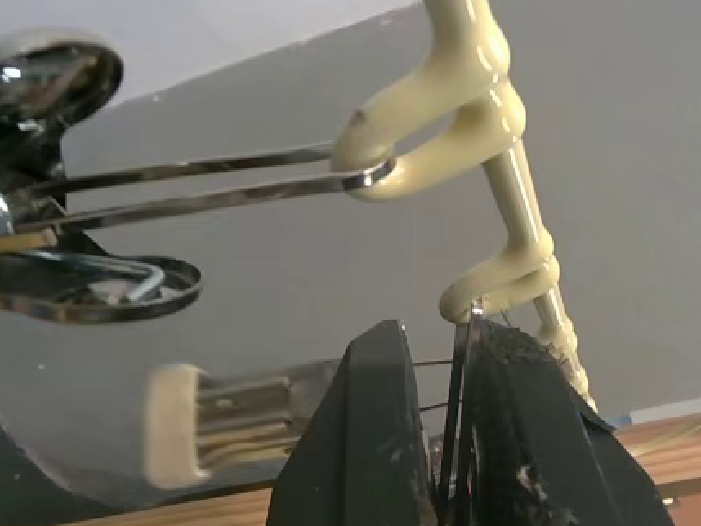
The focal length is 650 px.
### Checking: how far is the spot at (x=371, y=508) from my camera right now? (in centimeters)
6.1

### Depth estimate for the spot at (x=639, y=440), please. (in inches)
18.9

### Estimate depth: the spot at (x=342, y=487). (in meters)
0.064

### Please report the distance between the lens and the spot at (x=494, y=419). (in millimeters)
75

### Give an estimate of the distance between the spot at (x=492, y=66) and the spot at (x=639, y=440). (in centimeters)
47.8

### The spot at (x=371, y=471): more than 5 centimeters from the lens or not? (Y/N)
Y.

